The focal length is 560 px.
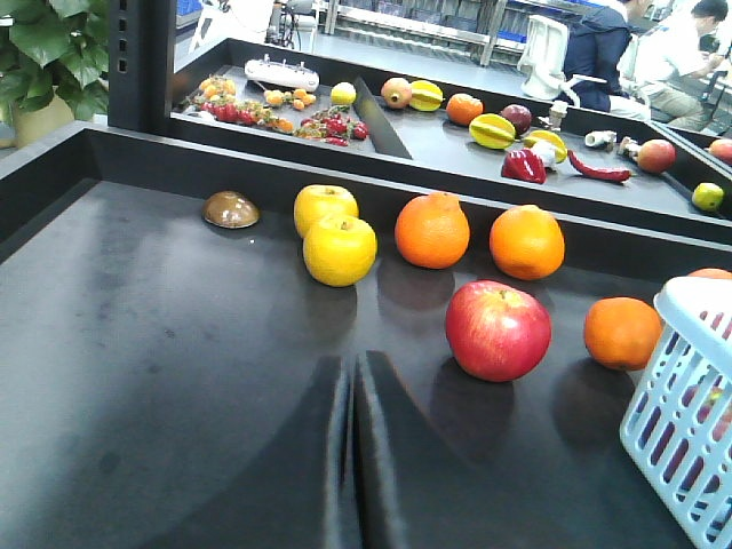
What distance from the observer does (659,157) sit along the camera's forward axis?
1.32 m

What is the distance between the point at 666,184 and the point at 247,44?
3.562 ft

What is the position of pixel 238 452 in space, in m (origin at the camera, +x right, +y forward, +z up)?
(-0.085, 0.418, -0.149)

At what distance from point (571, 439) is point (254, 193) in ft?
1.62

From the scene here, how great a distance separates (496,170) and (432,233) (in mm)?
526

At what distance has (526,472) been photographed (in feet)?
1.51

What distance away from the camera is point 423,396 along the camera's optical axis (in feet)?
1.69

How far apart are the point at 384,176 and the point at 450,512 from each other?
2.735 feet

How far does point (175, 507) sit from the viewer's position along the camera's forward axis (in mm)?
370

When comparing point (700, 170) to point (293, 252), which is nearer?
point (293, 252)

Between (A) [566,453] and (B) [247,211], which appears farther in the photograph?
(B) [247,211]

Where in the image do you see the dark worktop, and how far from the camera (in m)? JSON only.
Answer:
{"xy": [137, 378], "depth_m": 0.461}

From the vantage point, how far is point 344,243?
616 mm

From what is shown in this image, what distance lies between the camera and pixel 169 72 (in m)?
0.80

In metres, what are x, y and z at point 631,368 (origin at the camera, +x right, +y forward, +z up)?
(0.284, 0.582, -0.121)

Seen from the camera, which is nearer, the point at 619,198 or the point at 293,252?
the point at 293,252

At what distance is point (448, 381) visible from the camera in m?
0.54

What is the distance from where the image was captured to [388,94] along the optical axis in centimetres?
142.4
